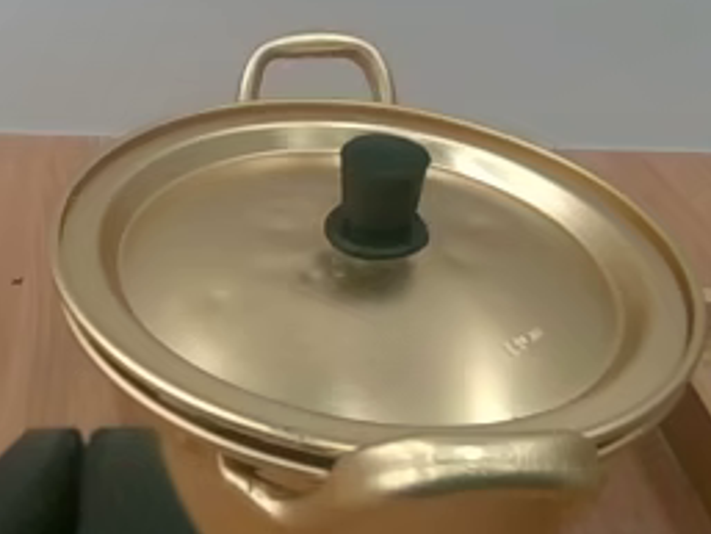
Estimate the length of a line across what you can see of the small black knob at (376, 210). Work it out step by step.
True size: about 3.2 cm
Opposite edges: (375, 262), (379, 135)
Size in the image = sqrt((379 - 375)^2 + (262 - 135)^2) = 127 px
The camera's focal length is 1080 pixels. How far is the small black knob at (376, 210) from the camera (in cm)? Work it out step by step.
Depth = focal length * true size / size in the image = 1080 * 3.2 / 127 = 27.2 cm
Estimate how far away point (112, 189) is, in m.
0.303
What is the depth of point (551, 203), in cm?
31.8
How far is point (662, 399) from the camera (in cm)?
23.8
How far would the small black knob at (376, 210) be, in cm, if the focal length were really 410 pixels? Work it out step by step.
Depth = focal length * true size / size in the image = 410 * 3.2 / 127 = 10.3 cm
